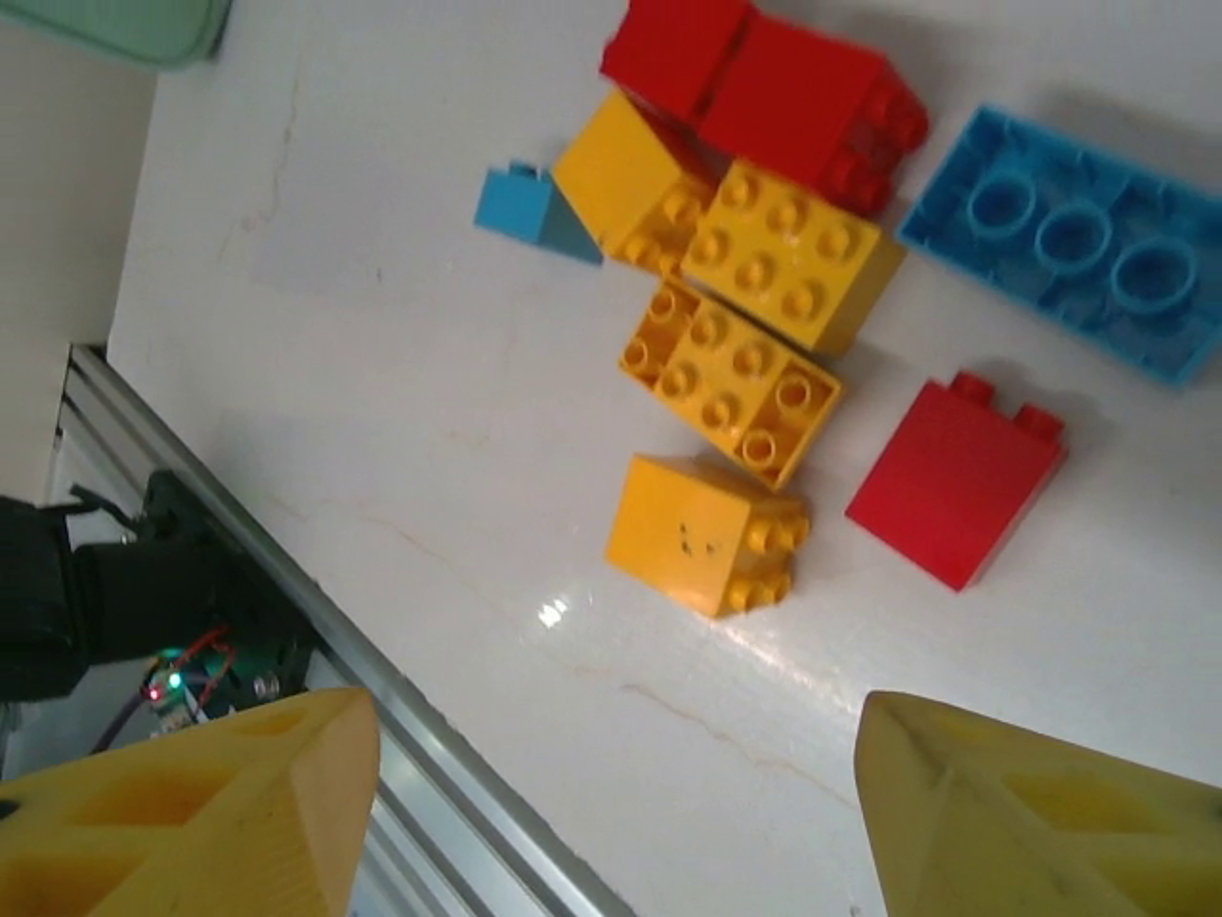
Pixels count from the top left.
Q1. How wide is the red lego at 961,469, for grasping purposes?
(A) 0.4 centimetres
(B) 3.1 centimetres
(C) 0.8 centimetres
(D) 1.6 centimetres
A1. (B) 3.1 centimetres

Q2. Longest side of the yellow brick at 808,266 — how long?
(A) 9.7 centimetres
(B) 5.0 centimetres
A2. (B) 5.0 centimetres

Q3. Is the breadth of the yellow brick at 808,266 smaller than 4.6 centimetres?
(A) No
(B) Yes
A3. (B) Yes

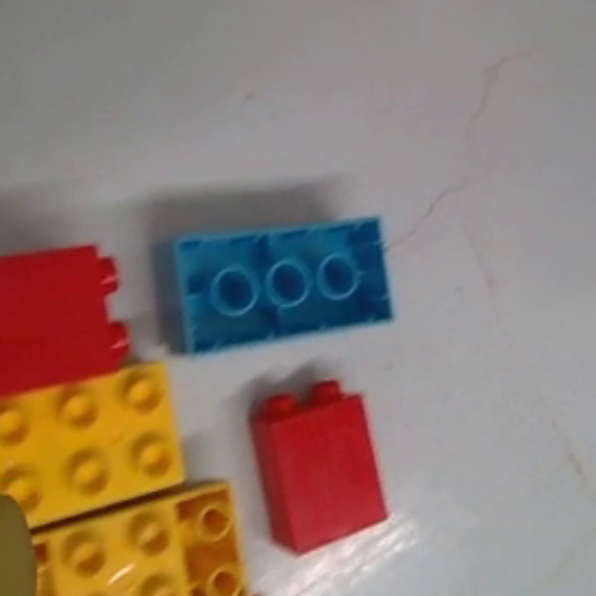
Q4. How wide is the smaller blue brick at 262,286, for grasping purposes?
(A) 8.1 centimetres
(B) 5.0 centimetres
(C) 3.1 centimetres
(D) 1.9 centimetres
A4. (C) 3.1 centimetres

